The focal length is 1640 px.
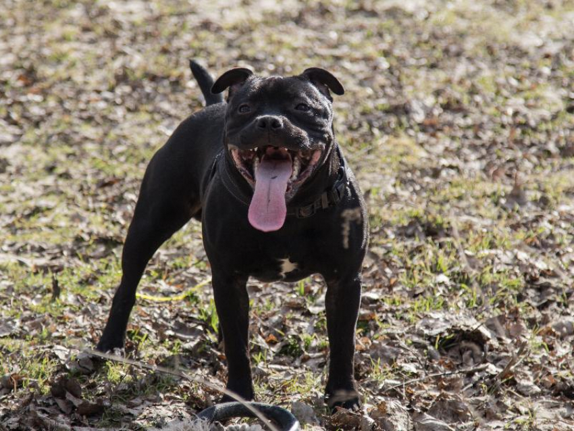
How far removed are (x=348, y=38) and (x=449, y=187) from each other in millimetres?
10335

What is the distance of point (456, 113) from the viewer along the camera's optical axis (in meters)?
19.5

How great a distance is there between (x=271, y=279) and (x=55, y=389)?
1459 mm

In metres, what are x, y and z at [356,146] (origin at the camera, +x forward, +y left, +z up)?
(17.45, -0.74, 0.74)

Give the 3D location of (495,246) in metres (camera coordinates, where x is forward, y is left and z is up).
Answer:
(12.80, -1.63, -0.24)

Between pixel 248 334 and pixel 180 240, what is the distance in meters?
4.40

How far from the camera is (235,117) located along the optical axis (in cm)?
830

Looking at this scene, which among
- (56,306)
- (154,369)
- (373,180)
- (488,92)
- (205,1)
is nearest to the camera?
(154,369)

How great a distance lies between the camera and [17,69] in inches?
877

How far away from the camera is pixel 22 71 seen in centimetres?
2216

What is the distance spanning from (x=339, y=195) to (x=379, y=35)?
682 inches

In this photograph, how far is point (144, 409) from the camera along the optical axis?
8875 millimetres

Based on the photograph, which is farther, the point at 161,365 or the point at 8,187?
the point at 8,187

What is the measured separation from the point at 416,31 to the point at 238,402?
716 inches

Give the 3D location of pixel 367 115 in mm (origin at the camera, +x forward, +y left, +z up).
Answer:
(19172, -943, 1171)

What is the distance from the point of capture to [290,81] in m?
8.37

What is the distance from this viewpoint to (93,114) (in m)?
19.8

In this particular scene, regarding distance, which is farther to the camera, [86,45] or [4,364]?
[86,45]

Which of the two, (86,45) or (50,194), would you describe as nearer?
(50,194)

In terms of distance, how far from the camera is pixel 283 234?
8211mm

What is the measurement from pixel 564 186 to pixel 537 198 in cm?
65

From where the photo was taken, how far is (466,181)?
50.3 feet

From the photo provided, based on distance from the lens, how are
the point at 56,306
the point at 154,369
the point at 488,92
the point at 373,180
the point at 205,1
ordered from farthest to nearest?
the point at 205,1
the point at 488,92
the point at 373,180
the point at 56,306
the point at 154,369
